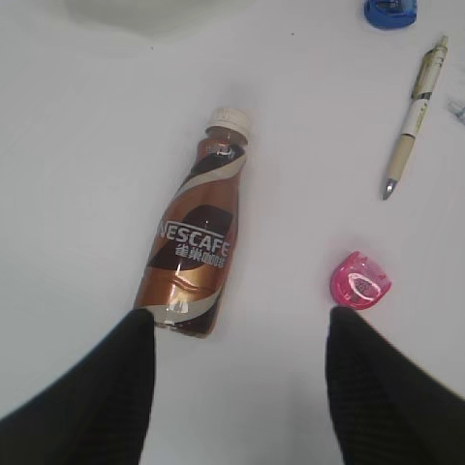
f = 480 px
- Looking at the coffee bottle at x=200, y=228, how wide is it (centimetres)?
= 5.1
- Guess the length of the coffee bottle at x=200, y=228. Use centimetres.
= 15.9
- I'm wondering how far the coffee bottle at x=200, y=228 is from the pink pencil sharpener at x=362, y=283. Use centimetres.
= 12.7
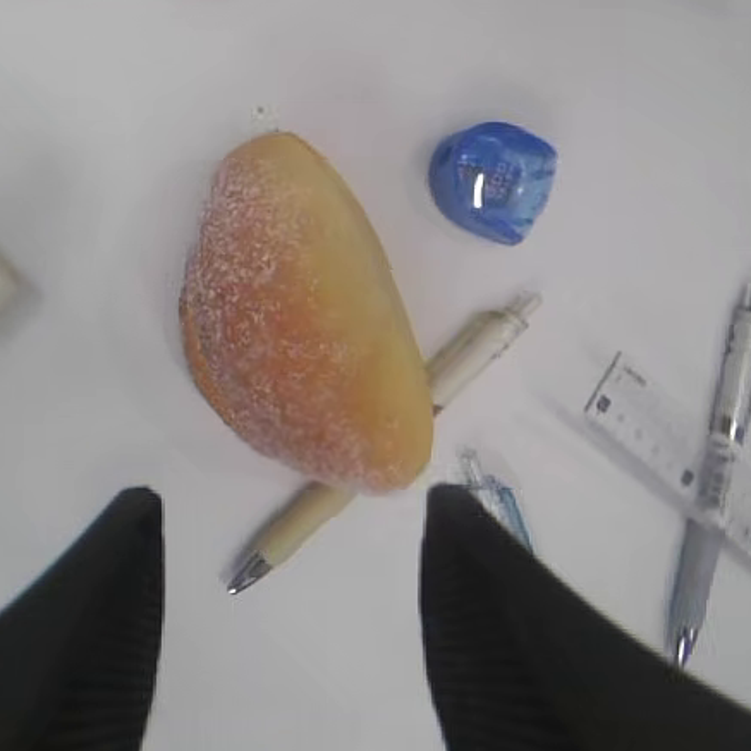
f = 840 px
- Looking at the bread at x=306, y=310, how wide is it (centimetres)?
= 6.8
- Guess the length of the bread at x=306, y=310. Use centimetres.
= 10.0
